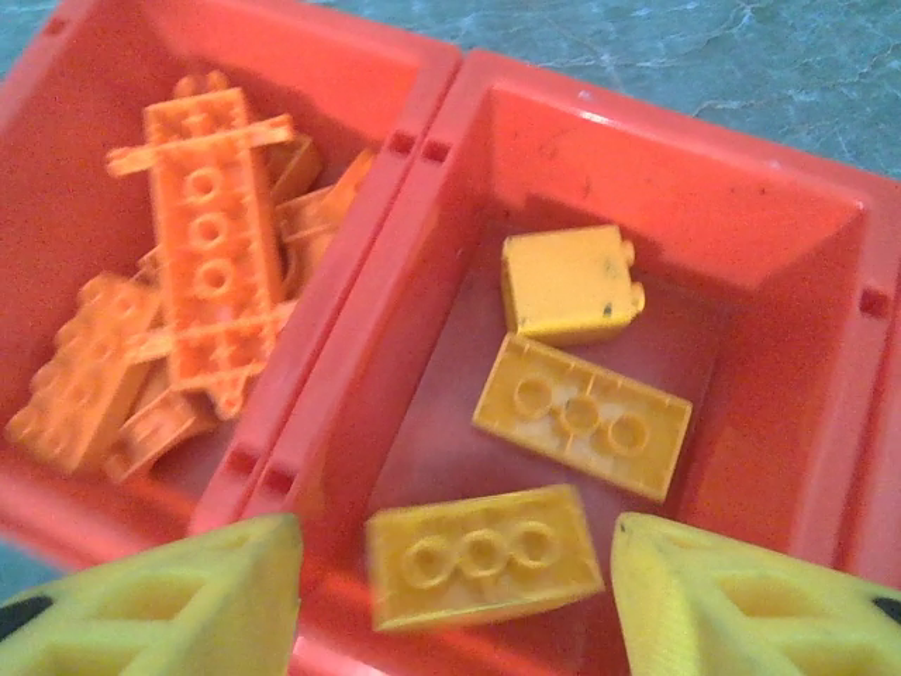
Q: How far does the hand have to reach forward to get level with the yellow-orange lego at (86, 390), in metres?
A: ~0.084 m
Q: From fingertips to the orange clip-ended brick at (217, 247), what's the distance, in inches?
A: ~4.9 in
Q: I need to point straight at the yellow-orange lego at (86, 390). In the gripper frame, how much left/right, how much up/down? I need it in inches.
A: 4.8 in left, 0.9 in down
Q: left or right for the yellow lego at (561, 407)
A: Right
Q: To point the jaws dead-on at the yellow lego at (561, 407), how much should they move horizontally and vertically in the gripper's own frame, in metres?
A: 0.033 m right, 0.026 m down
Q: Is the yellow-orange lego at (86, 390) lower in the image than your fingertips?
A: No
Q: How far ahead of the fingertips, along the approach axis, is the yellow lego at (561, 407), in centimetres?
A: ~7.9 cm
